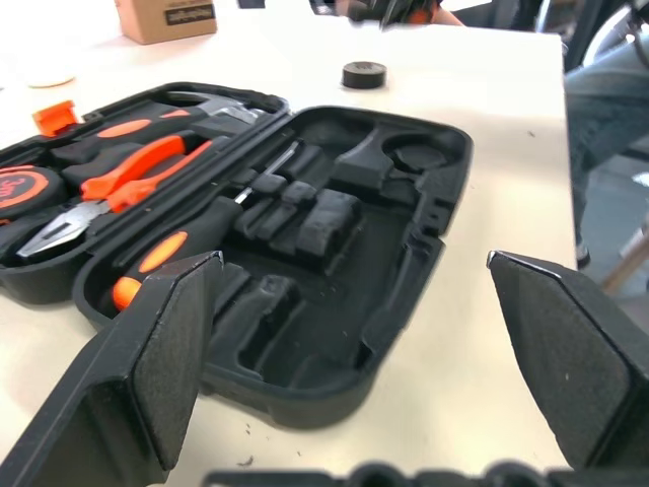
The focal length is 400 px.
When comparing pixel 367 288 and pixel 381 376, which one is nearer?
pixel 381 376

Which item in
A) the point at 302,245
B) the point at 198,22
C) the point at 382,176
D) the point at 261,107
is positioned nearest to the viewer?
the point at 302,245

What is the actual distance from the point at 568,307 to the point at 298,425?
0.352 ft

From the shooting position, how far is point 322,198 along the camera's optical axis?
233 millimetres

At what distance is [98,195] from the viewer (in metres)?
0.235

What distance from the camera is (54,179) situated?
9.82 inches

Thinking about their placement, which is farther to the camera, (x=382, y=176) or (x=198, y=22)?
(x=198, y=22)

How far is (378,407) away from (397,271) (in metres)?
0.063

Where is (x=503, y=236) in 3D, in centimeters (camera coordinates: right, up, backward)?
(10.5, 0.4, -23.4)

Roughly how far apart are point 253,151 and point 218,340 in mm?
151

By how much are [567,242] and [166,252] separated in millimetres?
218

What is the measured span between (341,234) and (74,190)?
17.5 centimetres

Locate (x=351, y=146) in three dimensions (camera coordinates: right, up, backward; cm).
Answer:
(2.1, 7.5, -30.8)

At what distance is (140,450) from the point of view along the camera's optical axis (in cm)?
6.5

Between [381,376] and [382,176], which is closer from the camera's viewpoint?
[381,376]

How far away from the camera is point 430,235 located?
0.202 meters

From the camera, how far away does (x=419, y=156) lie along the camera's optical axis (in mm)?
280

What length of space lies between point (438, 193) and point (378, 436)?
138 mm

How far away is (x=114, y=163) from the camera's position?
26.4 centimetres

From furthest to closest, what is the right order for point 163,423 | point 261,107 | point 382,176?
1. point 261,107
2. point 382,176
3. point 163,423

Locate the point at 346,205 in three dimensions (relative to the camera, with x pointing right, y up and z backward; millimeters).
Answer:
(13, 22, -227)

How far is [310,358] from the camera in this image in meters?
0.163

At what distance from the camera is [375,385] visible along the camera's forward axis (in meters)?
0.162
